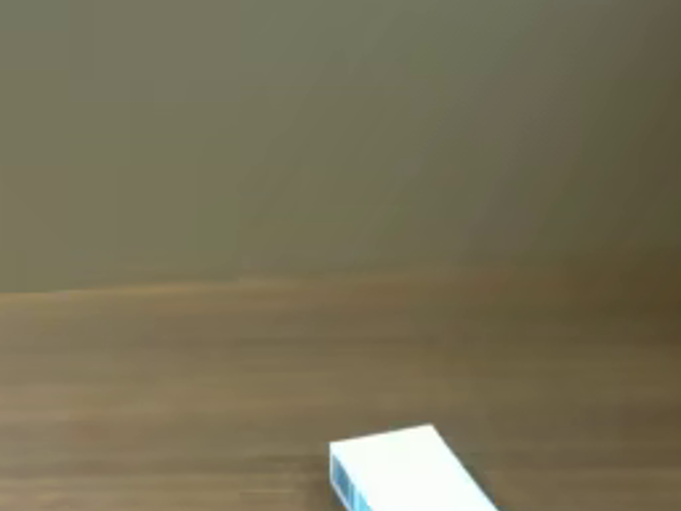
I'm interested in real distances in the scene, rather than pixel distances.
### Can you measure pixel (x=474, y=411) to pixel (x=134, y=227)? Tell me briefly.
Roughly 28.3 cm.

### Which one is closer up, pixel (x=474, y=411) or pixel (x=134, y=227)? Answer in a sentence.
Pixel (x=474, y=411) is the nearer one.

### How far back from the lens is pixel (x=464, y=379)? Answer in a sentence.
The depth is 50.0 cm.

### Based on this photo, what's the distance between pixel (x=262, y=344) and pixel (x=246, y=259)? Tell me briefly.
About 10.6 cm, straight-line.

